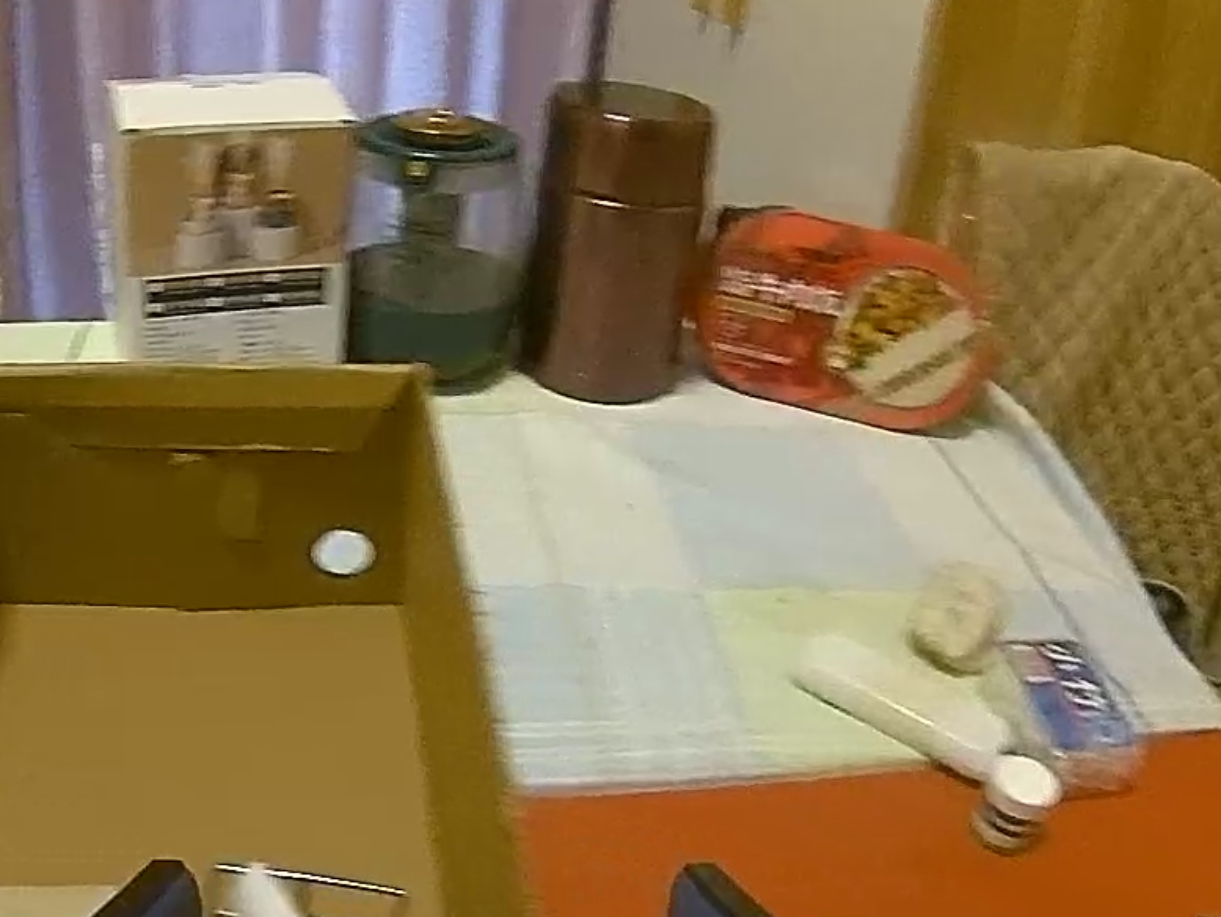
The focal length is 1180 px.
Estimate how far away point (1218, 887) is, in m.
0.440
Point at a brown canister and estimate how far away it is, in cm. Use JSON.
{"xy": [630, 149], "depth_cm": 65.6}
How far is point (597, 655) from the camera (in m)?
0.544
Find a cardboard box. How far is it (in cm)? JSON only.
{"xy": [72, 653], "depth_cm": 50.9}
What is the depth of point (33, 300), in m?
1.546
